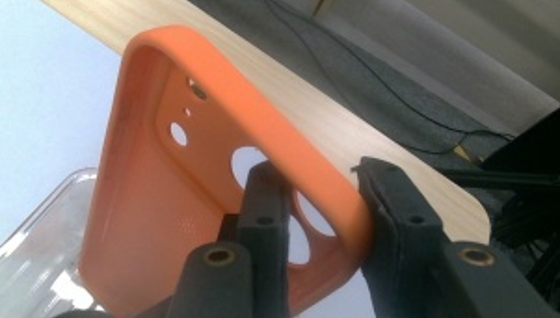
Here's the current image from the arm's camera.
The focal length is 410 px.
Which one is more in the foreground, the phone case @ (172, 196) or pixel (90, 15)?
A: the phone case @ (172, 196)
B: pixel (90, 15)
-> A
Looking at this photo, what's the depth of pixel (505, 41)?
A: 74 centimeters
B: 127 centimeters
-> B
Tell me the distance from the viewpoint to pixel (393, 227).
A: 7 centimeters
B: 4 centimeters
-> A
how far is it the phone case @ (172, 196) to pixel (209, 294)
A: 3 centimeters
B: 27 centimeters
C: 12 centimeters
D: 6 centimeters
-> D
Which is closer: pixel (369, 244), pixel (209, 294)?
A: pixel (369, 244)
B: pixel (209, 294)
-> B
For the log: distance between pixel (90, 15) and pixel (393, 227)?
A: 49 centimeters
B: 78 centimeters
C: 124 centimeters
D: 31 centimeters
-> D
